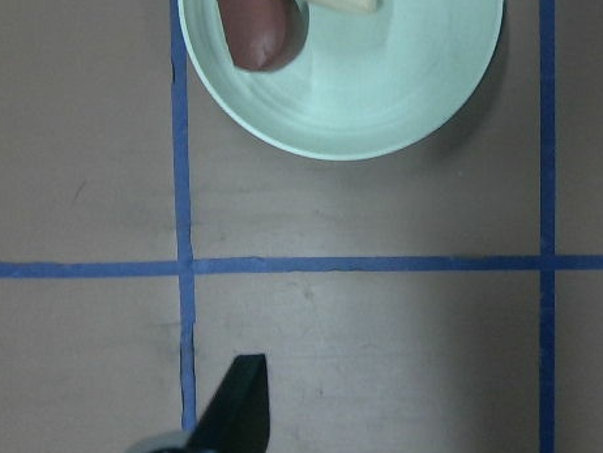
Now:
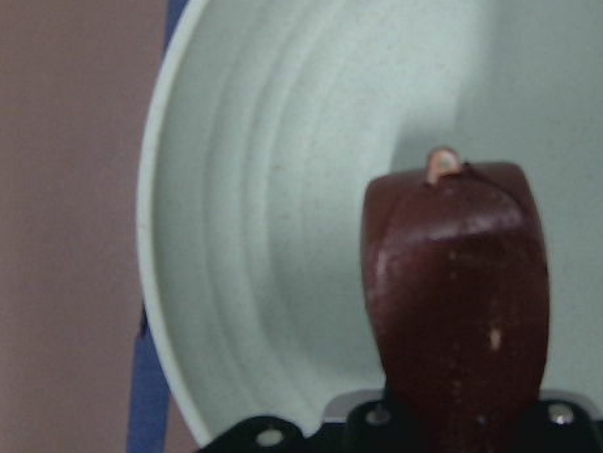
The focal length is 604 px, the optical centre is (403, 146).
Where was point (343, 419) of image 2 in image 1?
on the gripper
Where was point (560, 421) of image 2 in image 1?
on the gripper
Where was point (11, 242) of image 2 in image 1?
[118, 54]
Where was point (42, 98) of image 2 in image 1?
out of view
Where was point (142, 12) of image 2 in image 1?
out of view
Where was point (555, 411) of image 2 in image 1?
on the gripper
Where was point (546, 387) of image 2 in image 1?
on the gripper
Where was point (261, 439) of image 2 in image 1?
on the gripper
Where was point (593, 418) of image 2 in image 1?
on the gripper
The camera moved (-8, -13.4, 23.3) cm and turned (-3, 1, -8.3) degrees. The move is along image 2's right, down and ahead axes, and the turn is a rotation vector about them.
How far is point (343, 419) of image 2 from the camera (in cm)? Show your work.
In image 1: it moves with the camera, so can't triangulate
Estimated depth ≈ 11.2 cm
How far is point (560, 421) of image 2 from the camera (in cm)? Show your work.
In image 1: it moves with the camera, so can't triangulate
Estimated depth ≈ 11.2 cm
